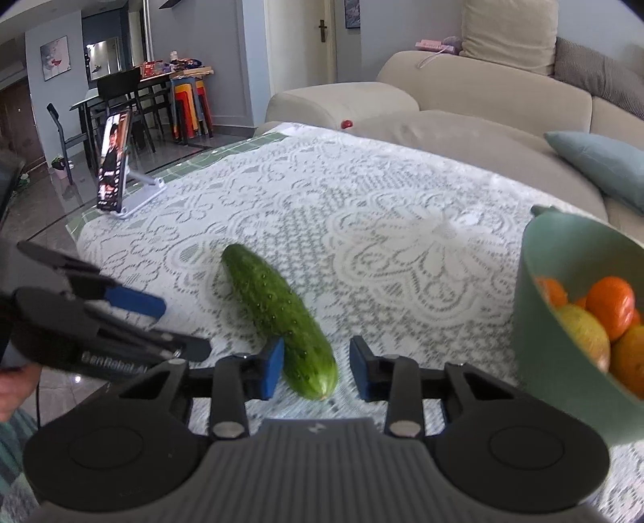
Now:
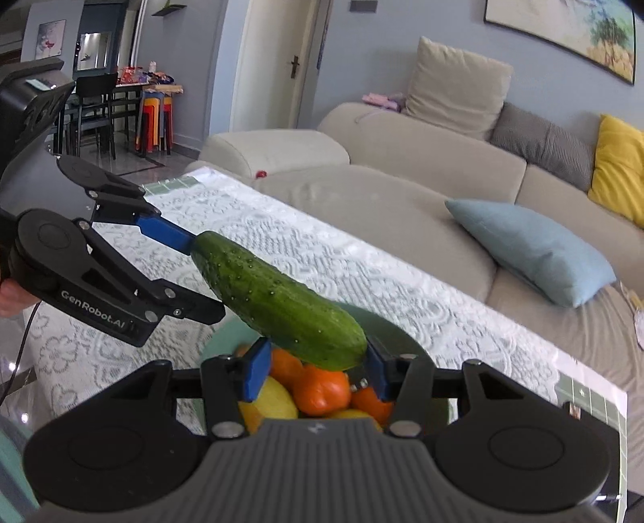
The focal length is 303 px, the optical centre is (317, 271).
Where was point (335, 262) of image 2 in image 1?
[491, 193]
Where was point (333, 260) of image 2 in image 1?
[489, 192]
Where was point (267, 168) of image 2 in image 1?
[351, 117]
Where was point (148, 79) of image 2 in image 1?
[173, 67]
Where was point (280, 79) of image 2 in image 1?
[312, 43]
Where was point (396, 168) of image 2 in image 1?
[470, 109]
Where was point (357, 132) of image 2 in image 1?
[420, 78]
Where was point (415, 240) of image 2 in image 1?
[536, 171]
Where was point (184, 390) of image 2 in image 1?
on the gripper
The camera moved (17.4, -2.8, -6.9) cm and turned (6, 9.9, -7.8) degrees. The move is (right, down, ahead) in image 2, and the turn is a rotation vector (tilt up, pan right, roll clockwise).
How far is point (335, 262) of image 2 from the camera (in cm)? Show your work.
Same point in image 1: (491, 193)
Lens distortion: too large to triangulate
Depth by eye ≈ 52.0 cm
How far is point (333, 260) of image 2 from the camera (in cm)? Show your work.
Same point in image 1: (489, 192)
Lens distortion: too large to triangulate
Depth by eye ≈ 52.3 cm
